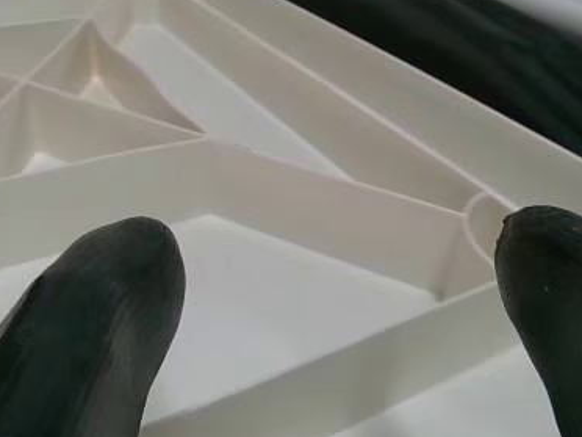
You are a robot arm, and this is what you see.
Which has more distance from the camera: the spot at 190,157 or the spot at 100,82?
=> spot at 100,82
how about the spot at 183,160, is it farther than 40 cm from the camera
Reply YES or NO.
=> NO
Camera-to-spot at 143,387 range, in centimetres? Roughly is fine. Digits only.
=> 8
Farther one, the spot at 377,278 or the spot at 121,321?
=> spot at 377,278
Estimate the camera's range to the spot at 377,296. (in centimetres) Roughly is fine. Digits only.
=> 21
